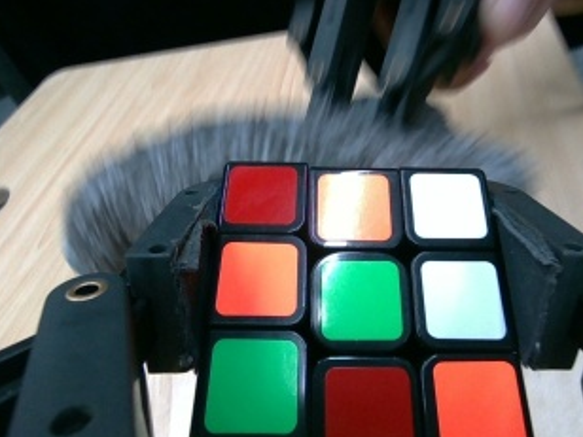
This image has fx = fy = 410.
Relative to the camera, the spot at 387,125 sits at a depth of 13 cm.
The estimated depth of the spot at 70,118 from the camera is 48 cm.
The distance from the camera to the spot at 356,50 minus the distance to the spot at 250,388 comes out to 9 cm.
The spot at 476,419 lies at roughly 6 cm from the camera.
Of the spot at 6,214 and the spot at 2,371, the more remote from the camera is the spot at 6,214.
